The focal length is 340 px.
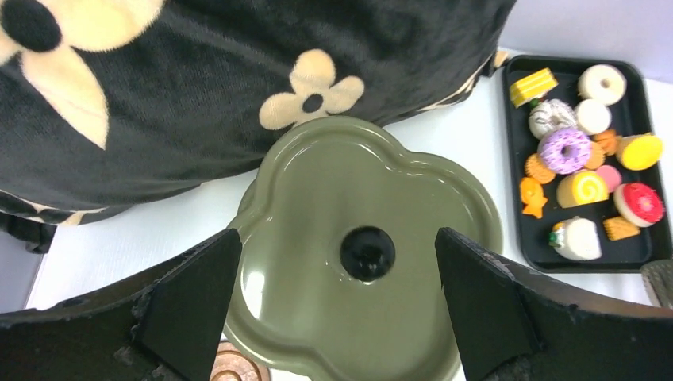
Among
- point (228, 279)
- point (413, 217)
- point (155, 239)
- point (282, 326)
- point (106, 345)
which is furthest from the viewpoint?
point (155, 239)

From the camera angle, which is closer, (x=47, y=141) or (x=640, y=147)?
(x=47, y=141)

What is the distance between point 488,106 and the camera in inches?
21.51

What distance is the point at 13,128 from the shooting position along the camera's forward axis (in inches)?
9.76

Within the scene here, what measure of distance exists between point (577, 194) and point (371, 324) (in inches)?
16.74

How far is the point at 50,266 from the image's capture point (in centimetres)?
44.2

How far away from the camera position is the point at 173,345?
3.50 inches

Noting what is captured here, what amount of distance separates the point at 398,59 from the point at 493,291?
0.278 m

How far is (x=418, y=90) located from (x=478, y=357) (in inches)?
12.87

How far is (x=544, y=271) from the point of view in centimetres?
48.5

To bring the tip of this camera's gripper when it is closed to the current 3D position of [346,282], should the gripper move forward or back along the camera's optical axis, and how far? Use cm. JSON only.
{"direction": "forward", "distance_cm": 9.0}

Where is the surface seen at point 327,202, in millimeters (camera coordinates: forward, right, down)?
(248, -11, 7)

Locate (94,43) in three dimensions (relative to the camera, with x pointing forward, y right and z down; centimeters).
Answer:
(23.3, -17.0, -10.2)

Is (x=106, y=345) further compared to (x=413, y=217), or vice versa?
(x=413, y=217)

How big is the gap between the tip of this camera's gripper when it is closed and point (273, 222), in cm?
10.5

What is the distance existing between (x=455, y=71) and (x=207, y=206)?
0.362m

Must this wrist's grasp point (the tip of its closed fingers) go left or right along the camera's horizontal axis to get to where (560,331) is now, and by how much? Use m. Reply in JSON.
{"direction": "right", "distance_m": 0.043}

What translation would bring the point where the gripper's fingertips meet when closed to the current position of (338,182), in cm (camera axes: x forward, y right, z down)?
(10.1, -0.1, -2.5)

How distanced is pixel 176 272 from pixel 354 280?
6.38 inches

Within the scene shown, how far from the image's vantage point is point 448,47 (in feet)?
1.112

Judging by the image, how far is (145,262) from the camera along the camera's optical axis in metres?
0.454

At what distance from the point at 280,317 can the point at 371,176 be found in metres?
0.117

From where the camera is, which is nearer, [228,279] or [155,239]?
[228,279]

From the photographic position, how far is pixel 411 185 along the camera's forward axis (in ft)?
0.846

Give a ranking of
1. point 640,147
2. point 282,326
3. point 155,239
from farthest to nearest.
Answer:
point 640,147 > point 155,239 > point 282,326

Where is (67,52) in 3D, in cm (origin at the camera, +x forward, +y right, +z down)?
(23.0, -18.6, -9.4)

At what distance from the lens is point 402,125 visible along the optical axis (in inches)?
20.75
